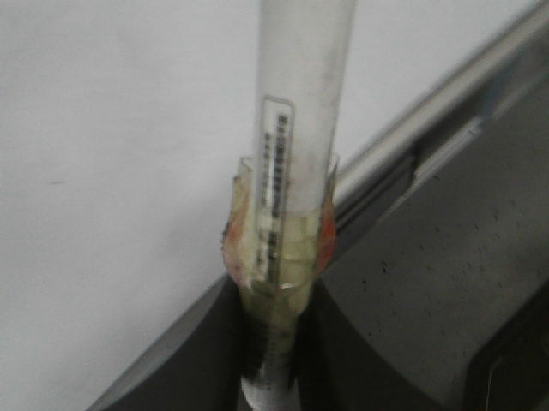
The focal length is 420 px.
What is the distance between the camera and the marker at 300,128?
7 cm
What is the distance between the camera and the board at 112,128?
18 cm
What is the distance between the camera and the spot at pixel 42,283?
20 cm
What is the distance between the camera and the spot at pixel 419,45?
22 cm
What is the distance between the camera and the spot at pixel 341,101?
22 cm
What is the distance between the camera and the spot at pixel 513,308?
94 cm
